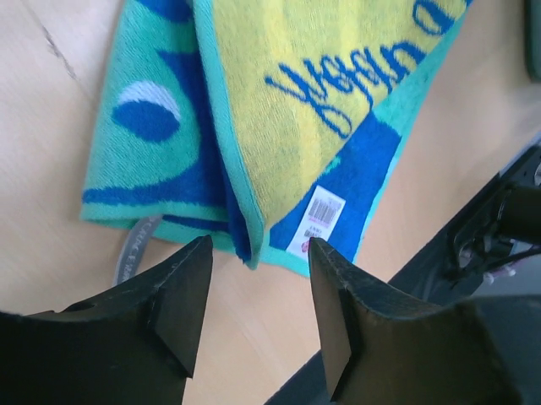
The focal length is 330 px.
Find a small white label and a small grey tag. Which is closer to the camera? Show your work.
Small white label: at (322, 214), depth ≈ 23.0 cm
Small grey tag: at (139, 235), depth ≈ 16.3 cm
Comparison: 16.3 < 23.0
Answer: small grey tag
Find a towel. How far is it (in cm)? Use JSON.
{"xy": [247, 110], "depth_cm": 15.9}
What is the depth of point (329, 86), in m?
0.184
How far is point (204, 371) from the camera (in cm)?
21.0
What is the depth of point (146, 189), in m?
0.151
